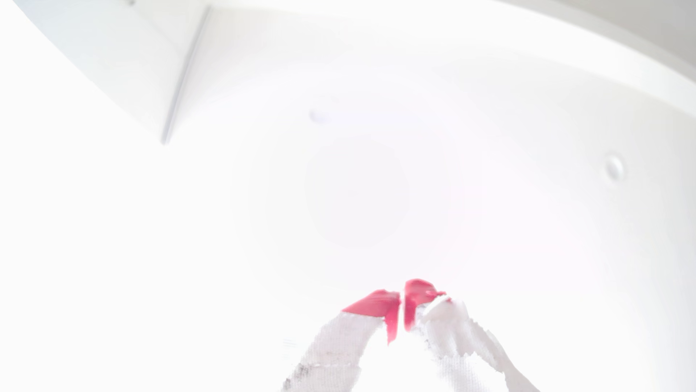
Prompt: From where this photo was taken, how far away is the spot at pixel (493, 63)?
a: 7.5 cm
b: 17.4 cm
c: 26.5 cm
d: 11.4 cm
Response: c

Prompt: Say the depth of the spot at pixel (283, 260).
a: 13.3 cm
b: 26.3 cm
Response: b

Prompt: So how far is the spot at pixel (283, 260) from the spot at pixel (493, 63)?
a: 18.1 cm
b: 35.6 cm
c: 70.1 cm
d: 138.1 cm
Response: a

Prompt: does the spot at pixel (109, 283) exceed 10 cm in distance from the camera
a: No
b: Yes
Response: b

Prompt: distance from camera to the spot at pixel (421, 94)?
a: 81.2 cm
b: 26.3 cm
c: 15.0 cm
d: 46.2 cm
Response: b

Prompt: In three-dimensional space, how far apart are the spot at pixel (421, 94) and the spot at pixel (95, 266)?
a: 25.6 cm
b: 38.0 cm
c: 11.6 cm
d: 17.2 cm
Response: a

Prompt: Straight-line distance, the spot at pixel (313, 97) to the spot at pixel (116, 130)?
a: 14.1 cm
b: 22.3 cm
Response: a

